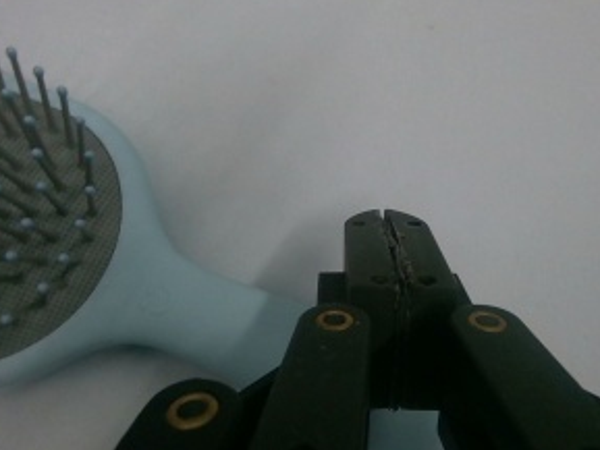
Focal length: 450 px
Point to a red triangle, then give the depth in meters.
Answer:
Not in this picture
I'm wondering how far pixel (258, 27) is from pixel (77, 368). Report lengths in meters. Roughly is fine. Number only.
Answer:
0.11
